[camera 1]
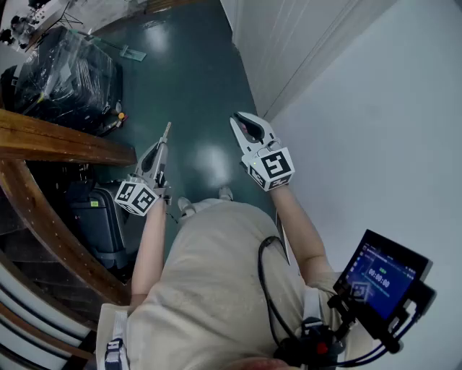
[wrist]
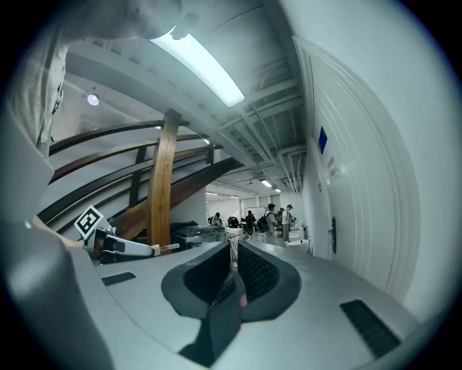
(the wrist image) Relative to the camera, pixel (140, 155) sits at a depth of 1.72 m.
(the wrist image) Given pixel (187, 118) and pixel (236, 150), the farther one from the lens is pixel (236, 150).
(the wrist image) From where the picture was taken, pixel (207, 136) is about 1.49 m away.
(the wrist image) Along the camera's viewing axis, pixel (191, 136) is 1.22 m out.
